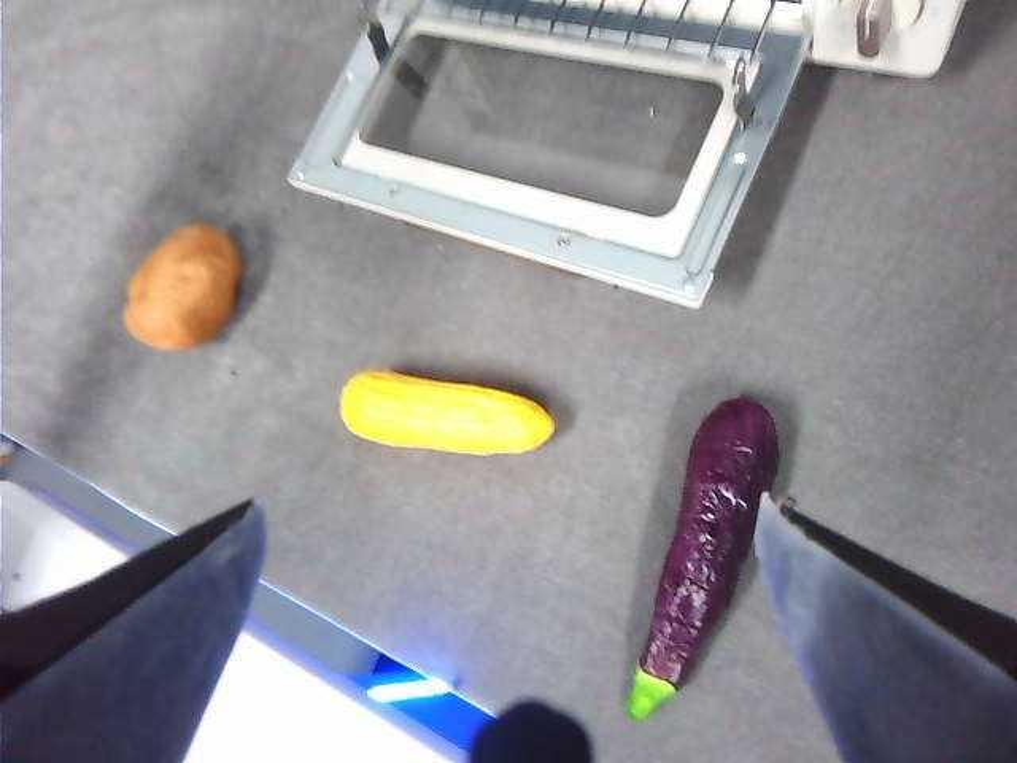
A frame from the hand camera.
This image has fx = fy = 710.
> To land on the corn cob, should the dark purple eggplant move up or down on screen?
up
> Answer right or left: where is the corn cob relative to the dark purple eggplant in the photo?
left
